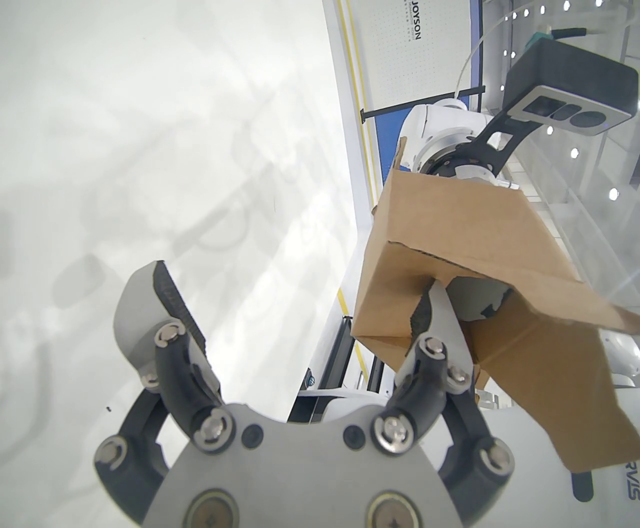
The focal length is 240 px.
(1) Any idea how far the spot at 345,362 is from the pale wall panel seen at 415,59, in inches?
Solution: 119 inches
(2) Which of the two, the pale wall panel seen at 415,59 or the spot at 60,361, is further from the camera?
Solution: the pale wall panel seen at 415,59
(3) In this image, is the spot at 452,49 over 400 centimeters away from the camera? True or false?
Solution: false
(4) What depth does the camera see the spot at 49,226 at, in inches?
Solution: 5 inches
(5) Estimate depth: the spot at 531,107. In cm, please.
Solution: 13 centimeters
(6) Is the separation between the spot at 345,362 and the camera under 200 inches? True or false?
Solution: true
